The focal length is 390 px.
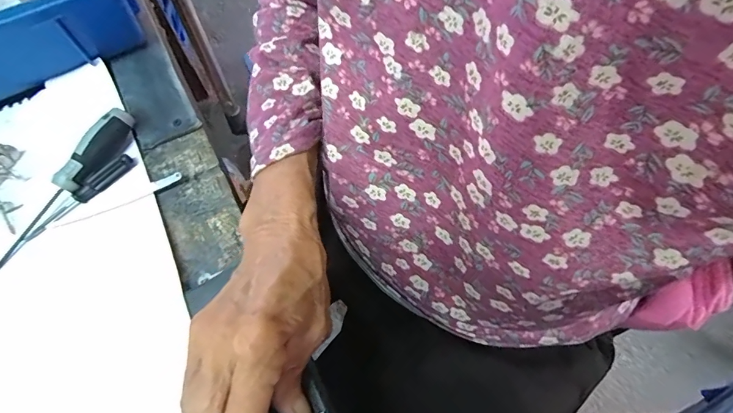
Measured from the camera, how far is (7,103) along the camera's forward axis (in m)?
0.361

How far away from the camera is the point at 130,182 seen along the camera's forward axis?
312 millimetres

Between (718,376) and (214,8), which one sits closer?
(718,376)

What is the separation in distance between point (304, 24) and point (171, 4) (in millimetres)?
621

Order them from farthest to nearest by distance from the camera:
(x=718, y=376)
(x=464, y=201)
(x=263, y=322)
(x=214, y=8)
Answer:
1. (x=214, y=8)
2. (x=718, y=376)
3. (x=464, y=201)
4. (x=263, y=322)

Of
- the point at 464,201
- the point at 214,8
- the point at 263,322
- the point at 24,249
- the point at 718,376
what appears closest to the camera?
the point at 263,322

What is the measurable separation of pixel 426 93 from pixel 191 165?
0.219 metres

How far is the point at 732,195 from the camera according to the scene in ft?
0.464

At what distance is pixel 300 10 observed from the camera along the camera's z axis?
26.6 centimetres

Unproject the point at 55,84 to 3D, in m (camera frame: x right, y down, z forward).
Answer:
(-0.295, -0.116, 0.366)

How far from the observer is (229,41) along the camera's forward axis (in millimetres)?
1409

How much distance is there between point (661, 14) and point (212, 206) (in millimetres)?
286

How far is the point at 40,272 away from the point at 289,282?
0.741 feet

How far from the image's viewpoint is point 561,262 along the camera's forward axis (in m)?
0.188

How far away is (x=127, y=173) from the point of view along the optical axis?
0.315 m

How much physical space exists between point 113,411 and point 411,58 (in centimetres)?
33.3

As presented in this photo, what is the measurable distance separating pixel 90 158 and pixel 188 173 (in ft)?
0.247

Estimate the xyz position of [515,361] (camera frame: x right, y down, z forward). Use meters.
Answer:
(0.125, 0.131, 0.324)

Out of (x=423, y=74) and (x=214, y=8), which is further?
(x=214, y=8)

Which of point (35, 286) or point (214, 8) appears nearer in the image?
point (35, 286)

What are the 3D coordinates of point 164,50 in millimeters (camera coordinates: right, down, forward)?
(-197, -153, 377)

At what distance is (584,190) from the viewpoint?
6.67 inches

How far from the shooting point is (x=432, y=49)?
0.594 feet
